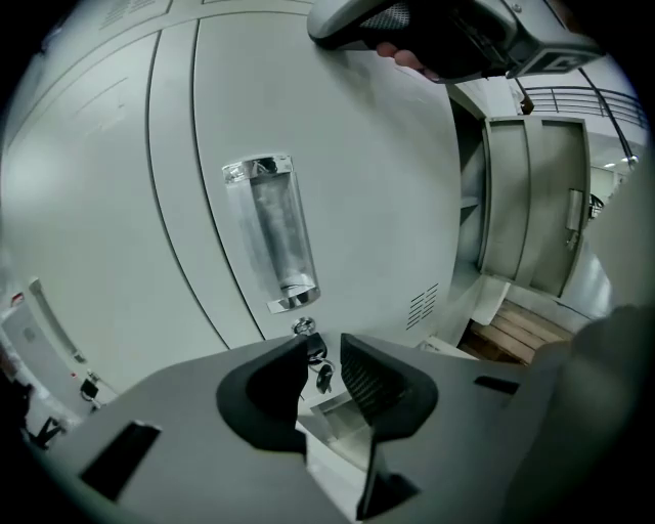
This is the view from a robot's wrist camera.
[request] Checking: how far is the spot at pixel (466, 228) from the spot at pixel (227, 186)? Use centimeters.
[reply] 59.6 centimeters
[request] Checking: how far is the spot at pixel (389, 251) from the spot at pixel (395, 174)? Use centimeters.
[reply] 7.4 centimeters
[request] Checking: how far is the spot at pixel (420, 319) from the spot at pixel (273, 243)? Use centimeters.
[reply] 25.6 centimeters
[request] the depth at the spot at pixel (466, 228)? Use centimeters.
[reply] 39.3 centimeters
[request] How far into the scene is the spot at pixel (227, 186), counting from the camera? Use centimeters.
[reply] 8.2 centimeters
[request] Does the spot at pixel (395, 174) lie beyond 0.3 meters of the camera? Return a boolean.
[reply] False
